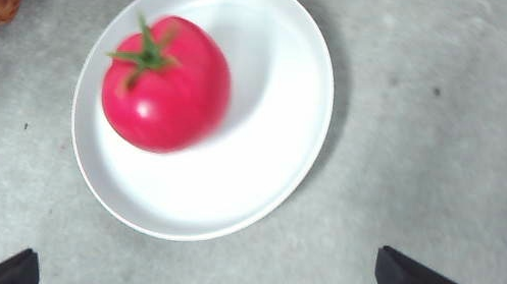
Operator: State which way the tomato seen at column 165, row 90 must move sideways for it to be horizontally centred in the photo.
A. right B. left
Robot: A
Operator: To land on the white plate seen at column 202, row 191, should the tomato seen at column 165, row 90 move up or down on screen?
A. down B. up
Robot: A
